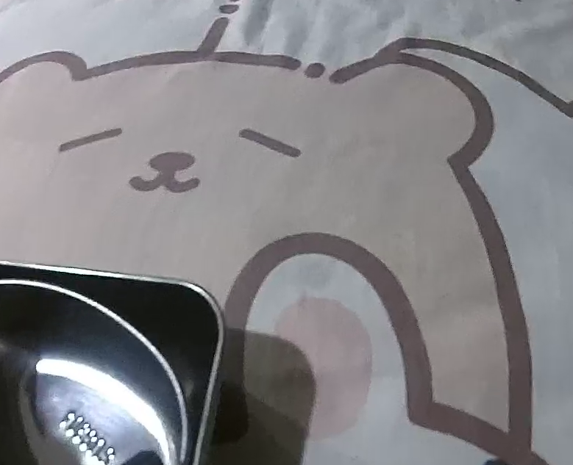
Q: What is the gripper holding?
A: Nothing that can be seen
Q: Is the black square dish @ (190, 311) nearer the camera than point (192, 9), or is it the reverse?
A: the black square dish @ (190, 311)
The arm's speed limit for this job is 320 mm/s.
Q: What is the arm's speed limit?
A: 320 mm/s
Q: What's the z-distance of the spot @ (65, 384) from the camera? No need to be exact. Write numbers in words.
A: eighteen centimetres
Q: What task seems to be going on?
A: Unclear, perhaps approaching a black dish
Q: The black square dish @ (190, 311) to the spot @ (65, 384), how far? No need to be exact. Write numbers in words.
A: six centimetres
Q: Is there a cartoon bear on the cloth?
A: Yes, a cartoon bear is printed on the cloth.
